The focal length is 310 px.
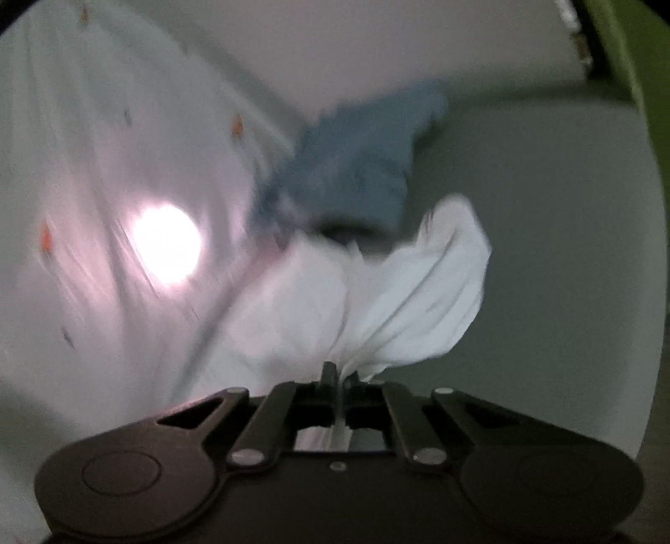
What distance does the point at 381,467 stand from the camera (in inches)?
2.14

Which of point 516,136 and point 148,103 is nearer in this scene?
point 516,136

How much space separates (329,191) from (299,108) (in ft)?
1.200

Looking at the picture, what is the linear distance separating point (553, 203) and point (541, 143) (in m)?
0.107

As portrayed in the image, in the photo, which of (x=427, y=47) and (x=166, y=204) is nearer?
(x=427, y=47)

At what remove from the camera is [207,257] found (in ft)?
2.050

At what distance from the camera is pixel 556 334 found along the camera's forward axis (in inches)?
7.84

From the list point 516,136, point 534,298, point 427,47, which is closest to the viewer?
point 534,298

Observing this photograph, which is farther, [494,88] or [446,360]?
[494,88]

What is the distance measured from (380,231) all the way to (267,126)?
449mm

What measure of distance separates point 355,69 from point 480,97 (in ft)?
0.769

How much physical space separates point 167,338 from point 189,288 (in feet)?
0.380

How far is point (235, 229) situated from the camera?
65.3 centimetres

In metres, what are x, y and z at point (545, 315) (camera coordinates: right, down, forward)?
(0.167, 0.019, 0.214)

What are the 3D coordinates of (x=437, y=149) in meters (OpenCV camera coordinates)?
(0.147, -0.217, 0.422)

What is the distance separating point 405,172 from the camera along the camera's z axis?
0.360 meters

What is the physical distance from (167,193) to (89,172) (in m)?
0.182

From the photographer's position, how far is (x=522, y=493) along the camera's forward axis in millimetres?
40

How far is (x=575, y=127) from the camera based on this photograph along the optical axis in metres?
0.261

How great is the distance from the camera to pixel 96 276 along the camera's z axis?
0.458 metres

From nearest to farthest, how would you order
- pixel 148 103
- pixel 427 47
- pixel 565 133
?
pixel 565 133
pixel 427 47
pixel 148 103

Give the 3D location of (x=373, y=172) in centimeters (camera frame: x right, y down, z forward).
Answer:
(4.0, -14.7, 35.8)

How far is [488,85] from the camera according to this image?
386 mm
